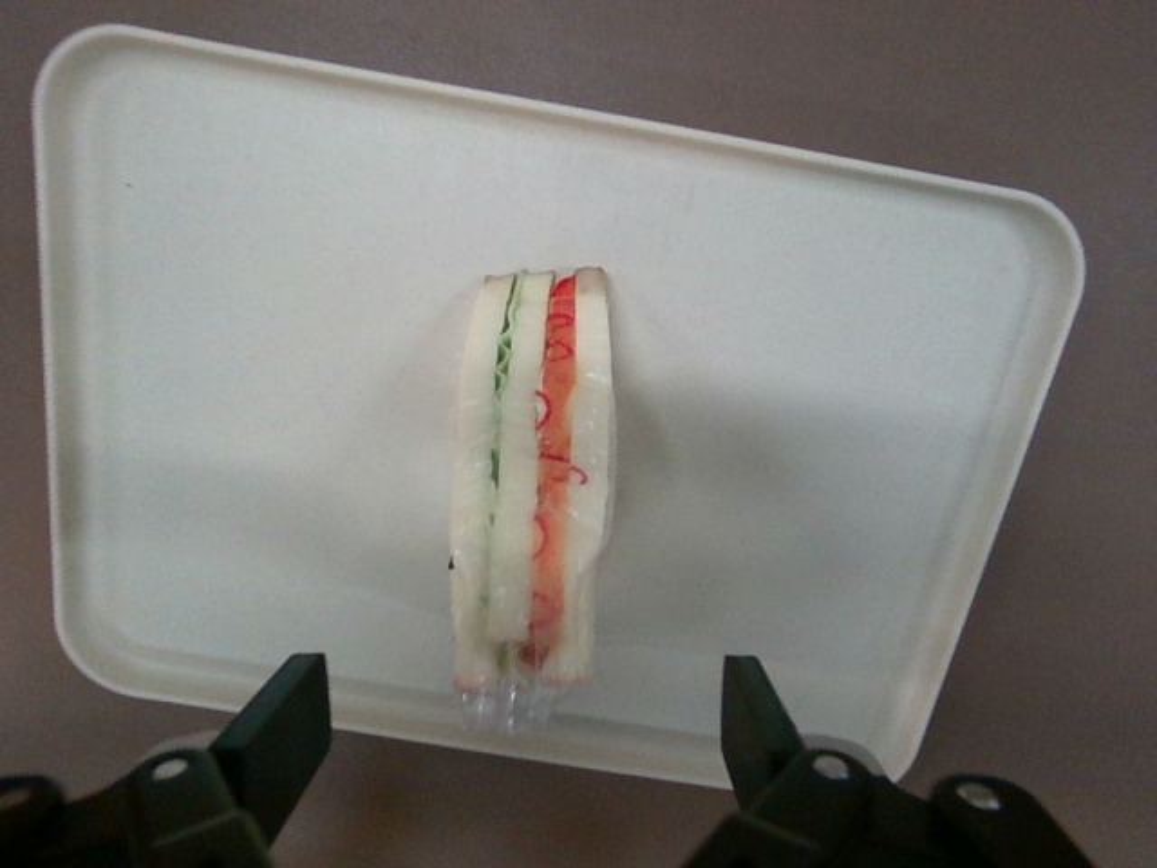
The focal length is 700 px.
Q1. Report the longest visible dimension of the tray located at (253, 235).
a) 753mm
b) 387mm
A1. b) 387mm

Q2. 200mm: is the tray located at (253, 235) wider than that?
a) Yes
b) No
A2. a) Yes

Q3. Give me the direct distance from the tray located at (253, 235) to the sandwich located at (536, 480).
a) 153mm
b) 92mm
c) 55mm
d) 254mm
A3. a) 153mm

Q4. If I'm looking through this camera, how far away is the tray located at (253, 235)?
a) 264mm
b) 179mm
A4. a) 264mm

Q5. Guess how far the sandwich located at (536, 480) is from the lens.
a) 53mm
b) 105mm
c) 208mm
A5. c) 208mm

